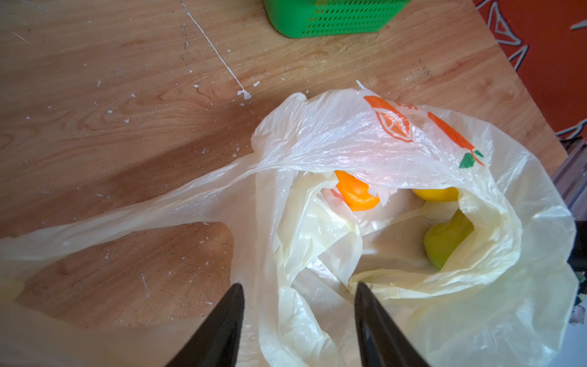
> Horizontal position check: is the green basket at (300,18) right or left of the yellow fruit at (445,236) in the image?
left
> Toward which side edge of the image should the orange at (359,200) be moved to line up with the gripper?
left
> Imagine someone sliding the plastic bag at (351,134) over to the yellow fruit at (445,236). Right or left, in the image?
right
